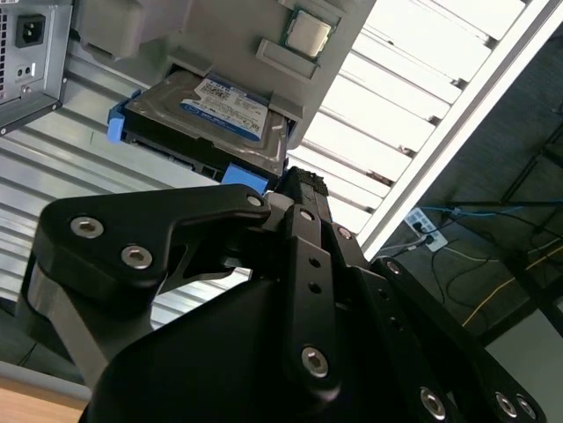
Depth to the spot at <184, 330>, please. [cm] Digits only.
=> 6.6
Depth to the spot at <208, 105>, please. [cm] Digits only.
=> 25.4
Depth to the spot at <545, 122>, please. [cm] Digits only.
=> 115.7
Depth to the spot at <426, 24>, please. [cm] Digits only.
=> 30.7
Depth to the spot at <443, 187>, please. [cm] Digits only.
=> 130.5
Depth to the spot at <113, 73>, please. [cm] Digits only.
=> 34.1
